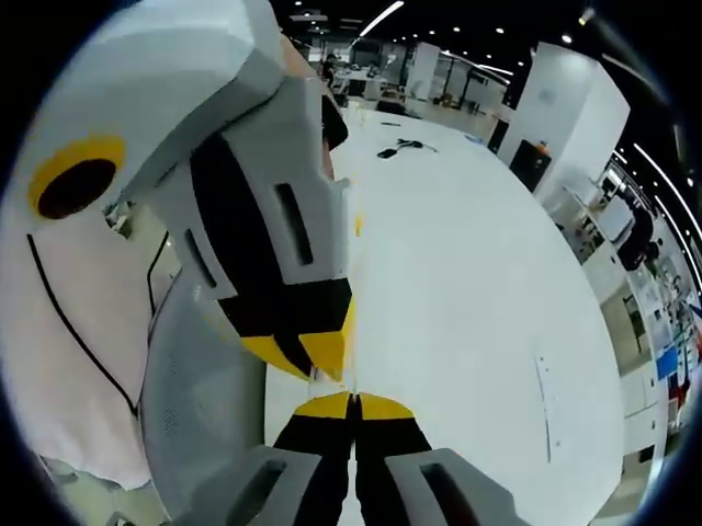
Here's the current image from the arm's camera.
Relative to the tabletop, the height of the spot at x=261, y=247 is 12.5 inches.
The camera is 14.7 inches above the tabletop.
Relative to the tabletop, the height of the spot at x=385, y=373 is 0.0 inches.
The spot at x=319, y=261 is 12.6 inches above the tabletop.
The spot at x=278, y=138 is 13.9 inches above the tabletop.
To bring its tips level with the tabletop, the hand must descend 9.4 inches.
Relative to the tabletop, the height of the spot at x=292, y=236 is 12.8 inches.
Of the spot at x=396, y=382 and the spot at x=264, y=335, the spot at x=396, y=382 is lower.
